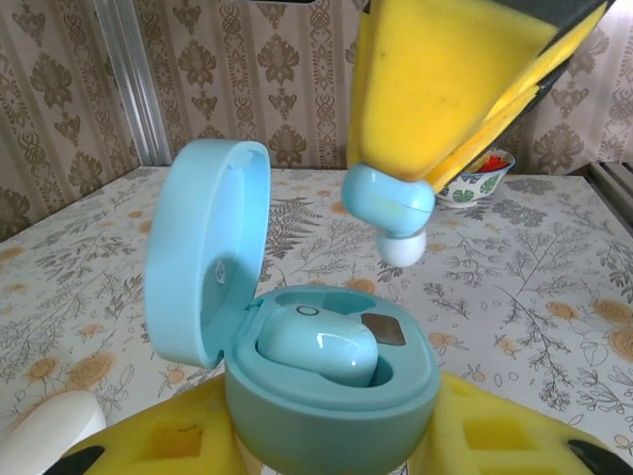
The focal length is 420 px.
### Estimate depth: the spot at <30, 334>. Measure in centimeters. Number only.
34.7

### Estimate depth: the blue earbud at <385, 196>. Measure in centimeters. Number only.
8.9

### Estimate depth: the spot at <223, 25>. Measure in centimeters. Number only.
64.6

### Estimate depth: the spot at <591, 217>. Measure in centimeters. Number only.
45.3

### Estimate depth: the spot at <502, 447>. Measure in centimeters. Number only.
6.7

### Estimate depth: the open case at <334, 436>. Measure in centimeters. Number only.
5.8

